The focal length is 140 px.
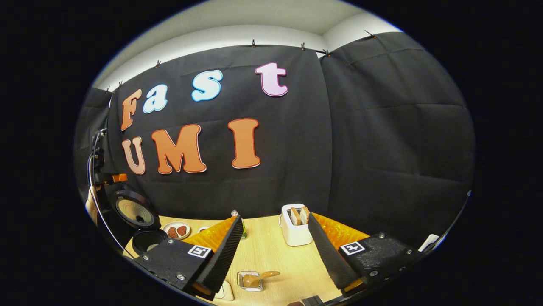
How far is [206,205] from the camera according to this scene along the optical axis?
772 millimetres

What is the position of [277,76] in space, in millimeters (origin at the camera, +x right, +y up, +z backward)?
(29, 557, -711)

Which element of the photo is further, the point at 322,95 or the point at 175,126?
the point at 322,95

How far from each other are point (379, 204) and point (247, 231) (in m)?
0.764

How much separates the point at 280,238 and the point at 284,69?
111.5cm

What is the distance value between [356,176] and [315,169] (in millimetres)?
273

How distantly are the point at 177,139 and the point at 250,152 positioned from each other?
1.523 feet

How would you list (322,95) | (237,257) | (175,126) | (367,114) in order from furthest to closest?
1. (322,95)
2. (175,126)
3. (367,114)
4. (237,257)

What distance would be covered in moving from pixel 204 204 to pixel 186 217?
0.791ft

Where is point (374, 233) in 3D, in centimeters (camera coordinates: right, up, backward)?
(61.2, -52.7, -51.4)

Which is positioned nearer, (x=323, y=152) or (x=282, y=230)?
(x=282, y=230)

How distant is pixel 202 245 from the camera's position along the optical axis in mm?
75

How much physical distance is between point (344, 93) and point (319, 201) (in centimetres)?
86.6

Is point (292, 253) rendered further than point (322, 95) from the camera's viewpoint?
No

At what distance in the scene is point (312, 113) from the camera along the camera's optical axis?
0.794 metres

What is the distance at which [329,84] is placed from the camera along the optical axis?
786mm

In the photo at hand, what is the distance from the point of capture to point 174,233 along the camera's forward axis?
53.7cm

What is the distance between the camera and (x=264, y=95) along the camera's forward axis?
0.723 meters

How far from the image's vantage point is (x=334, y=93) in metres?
0.773

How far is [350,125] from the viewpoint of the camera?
0.707 m

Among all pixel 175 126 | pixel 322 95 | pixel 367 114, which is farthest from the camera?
pixel 322 95

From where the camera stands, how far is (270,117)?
752 mm

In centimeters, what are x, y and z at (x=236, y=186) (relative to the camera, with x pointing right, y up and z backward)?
(-22.1, -21.0, -78.6)
